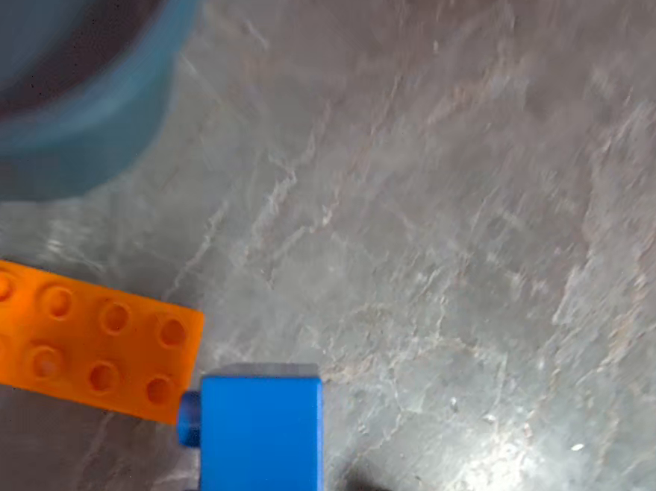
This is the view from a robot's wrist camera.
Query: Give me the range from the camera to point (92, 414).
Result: ~5.4 inches
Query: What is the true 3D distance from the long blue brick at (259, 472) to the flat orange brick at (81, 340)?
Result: ~3.2 inches
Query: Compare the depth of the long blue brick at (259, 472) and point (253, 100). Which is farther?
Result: point (253, 100)
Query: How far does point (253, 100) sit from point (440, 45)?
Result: ~2.8 inches
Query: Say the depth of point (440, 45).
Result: ~7.7 inches
